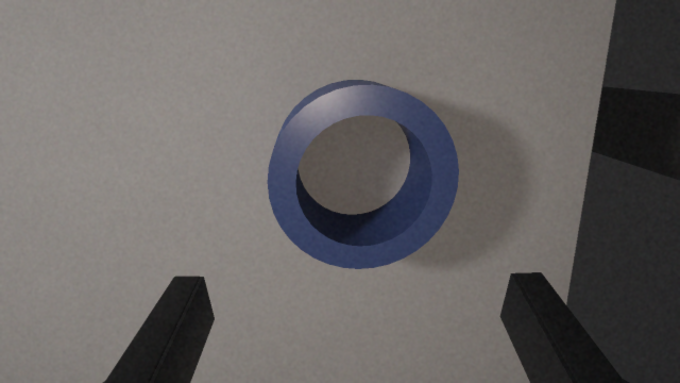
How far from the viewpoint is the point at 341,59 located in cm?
23.4

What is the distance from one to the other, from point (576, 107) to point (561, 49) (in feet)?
0.13

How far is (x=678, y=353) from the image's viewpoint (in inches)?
52.85

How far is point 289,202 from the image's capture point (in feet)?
0.69

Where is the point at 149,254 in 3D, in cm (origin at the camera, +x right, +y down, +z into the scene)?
(-13.3, 4.4, 26.6)

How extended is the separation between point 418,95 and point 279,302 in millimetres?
179

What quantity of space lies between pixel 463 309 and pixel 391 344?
0.212ft

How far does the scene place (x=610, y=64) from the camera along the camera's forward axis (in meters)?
0.98

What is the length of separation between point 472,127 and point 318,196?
0.11 metres

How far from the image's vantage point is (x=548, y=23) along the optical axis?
0.24m

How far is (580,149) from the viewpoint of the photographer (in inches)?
10.53

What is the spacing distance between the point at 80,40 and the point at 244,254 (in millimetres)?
163

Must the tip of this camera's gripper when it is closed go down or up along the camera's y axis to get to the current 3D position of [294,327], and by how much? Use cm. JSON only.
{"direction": "down", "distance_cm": 7.6}

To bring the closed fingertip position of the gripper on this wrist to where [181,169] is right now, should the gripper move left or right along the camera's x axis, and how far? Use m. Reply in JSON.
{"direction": "left", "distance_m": 0.108}

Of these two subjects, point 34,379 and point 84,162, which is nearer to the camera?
point 84,162

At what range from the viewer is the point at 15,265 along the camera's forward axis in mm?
261

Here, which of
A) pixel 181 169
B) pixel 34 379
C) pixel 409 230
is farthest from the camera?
pixel 34 379

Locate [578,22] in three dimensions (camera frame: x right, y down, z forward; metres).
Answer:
(0.149, -0.105, 0.239)

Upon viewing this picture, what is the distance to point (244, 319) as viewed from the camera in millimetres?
290

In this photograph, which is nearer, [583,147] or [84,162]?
[84,162]

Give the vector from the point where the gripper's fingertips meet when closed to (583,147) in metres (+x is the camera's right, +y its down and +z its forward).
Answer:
(0.166, -0.060, 0.160)

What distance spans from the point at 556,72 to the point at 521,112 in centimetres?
3.2

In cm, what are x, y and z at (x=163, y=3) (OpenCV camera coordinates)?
(-10.0, -10.6, 21.6)

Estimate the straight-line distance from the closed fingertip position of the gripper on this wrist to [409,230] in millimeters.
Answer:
122

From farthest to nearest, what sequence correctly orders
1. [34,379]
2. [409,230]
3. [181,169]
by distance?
[34,379], [181,169], [409,230]

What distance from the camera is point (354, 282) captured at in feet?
0.94
